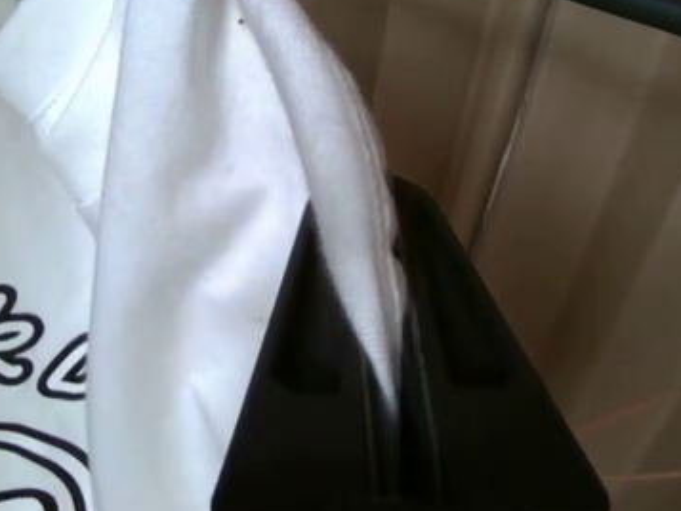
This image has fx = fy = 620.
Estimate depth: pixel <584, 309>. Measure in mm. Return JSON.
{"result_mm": 756}
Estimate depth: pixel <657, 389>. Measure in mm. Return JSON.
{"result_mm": 748}
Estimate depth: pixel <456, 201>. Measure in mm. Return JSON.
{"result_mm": 798}
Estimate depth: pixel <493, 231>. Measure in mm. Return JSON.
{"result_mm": 785}
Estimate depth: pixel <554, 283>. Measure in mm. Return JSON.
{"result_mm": 765}
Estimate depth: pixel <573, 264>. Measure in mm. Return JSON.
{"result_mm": 734}
